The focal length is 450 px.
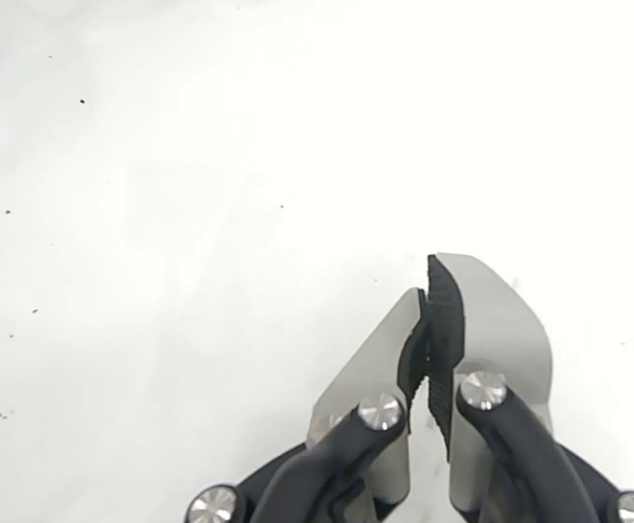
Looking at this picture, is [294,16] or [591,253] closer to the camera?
[591,253]

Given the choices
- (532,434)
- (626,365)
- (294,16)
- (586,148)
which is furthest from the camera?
(294,16)

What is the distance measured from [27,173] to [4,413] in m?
0.10

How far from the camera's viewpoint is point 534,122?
182mm

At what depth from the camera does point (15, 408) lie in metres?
0.18

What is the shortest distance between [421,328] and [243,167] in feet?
0.38

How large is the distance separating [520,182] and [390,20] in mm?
103

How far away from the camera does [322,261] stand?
0.17 m

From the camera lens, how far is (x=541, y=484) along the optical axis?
0.06 metres

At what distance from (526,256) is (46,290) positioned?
0.19 m

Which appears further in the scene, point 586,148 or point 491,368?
point 586,148

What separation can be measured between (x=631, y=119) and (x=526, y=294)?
97 mm

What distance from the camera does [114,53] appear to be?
23.0 cm

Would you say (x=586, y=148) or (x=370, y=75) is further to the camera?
(x=370, y=75)

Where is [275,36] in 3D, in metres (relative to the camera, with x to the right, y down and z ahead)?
(-0.018, -0.105, 0.219)

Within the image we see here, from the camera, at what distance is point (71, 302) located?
188 millimetres

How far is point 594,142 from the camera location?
0.17m

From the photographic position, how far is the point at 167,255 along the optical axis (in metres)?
0.19

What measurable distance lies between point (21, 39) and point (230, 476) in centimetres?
23.1

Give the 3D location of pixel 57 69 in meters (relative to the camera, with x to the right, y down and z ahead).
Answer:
(-0.119, -0.090, 0.232)

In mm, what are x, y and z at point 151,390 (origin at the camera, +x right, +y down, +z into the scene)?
(-58, 46, 170)

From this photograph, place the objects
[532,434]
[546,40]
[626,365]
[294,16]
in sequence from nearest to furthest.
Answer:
[532,434]
[626,365]
[546,40]
[294,16]

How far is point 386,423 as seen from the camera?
0.08 metres
